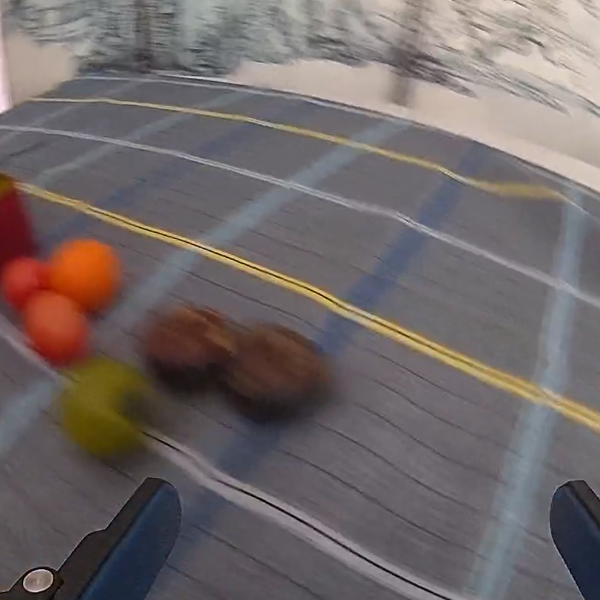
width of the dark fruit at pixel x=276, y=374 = 39 millimeters
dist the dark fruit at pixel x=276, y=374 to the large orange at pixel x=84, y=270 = 116 millimeters
